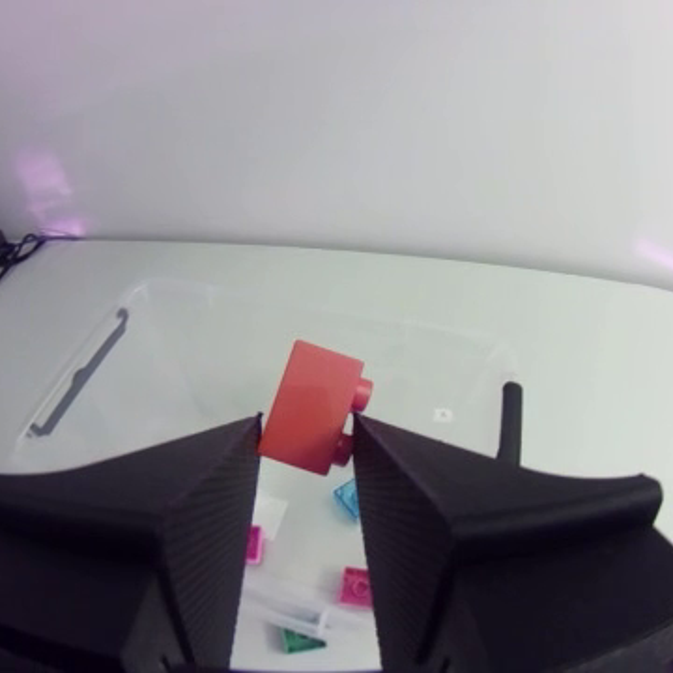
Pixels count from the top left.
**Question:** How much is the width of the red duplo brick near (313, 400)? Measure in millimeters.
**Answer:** 20

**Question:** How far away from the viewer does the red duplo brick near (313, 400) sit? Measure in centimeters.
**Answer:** 11.1

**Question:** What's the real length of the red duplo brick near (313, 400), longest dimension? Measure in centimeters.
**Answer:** 3.3

